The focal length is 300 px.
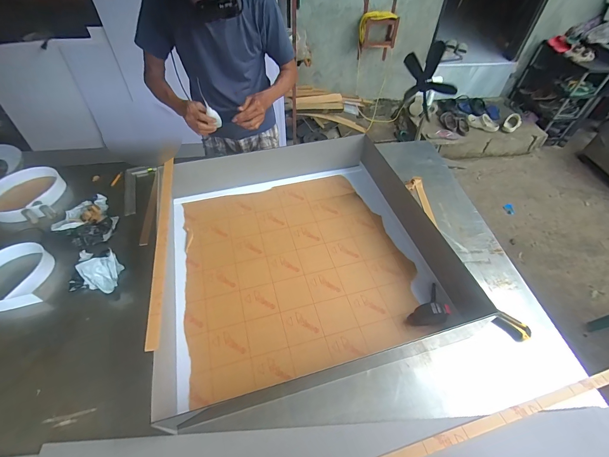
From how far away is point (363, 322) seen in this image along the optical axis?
823 mm

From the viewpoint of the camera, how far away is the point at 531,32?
6.605 feet

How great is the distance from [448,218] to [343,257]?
0.42 m

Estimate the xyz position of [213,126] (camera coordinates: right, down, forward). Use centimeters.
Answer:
(-28.9, -32.5, 96.2)

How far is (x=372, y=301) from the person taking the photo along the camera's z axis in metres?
0.87

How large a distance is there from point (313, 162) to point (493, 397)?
956 mm

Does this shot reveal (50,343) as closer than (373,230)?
Yes

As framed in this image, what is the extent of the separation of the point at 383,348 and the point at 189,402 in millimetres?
488

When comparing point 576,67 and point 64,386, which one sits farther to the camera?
point 576,67

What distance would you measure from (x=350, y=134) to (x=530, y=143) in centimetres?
134.1

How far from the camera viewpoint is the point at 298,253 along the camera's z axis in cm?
96.8

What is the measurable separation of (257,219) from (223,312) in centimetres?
34.9

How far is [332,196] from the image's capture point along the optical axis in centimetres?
112.3

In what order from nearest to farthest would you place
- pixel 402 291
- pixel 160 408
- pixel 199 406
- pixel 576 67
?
1. pixel 160 408
2. pixel 199 406
3. pixel 402 291
4. pixel 576 67

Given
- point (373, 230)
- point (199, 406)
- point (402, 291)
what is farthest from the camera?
point (373, 230)

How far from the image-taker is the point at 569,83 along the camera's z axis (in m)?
2.05

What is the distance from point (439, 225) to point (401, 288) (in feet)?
1.02

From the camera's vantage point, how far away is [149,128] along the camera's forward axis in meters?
1.93

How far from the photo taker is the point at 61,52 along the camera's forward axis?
1572 mm

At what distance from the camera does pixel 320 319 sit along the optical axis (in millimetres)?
829

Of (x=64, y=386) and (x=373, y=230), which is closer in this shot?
(x=64, y=386)

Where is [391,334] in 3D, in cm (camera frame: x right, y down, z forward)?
(23.2, 28.5, 80.7)

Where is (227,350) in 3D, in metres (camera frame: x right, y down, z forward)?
(-0.197, 0.314, 0.773)
